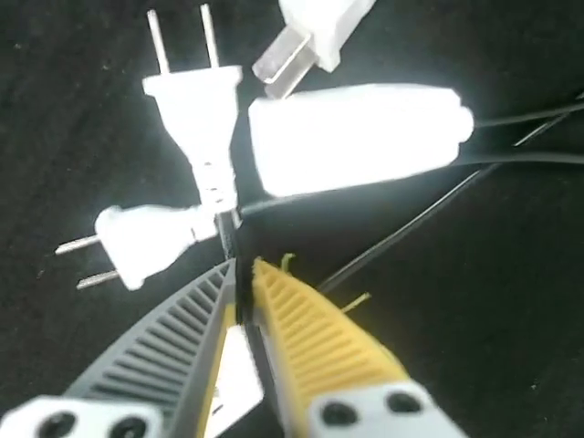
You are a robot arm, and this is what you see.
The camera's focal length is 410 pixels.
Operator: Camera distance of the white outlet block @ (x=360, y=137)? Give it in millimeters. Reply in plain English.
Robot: Relative to the camera, the white outlet block @ (x=360, y=137) sits at a depth of 96 millimetres.
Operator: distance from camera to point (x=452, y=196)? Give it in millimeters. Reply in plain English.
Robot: The camera sees point (x=452, y=196) at a depth of 134 millimetres.
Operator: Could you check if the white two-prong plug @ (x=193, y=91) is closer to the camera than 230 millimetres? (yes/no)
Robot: yes
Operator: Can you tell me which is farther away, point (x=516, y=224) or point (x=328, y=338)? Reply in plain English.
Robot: Seen from the camera, of point (x=516, y=224) and point (x=328, y=338) the further one is point (x=516, y=224).
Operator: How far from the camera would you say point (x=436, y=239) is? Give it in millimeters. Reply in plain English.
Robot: The camera depth at point (x=436, y=239) is 140 millimetres.
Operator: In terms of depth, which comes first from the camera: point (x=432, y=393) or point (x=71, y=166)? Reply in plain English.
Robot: In the comparison between point (x=432, y=393) and point (x=71, y=166), the closer to the camera is point (x=71, y=166).
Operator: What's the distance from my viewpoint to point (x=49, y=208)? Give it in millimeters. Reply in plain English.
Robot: The distance between the lens and point (x=49, y=208) is 126 millimetres.
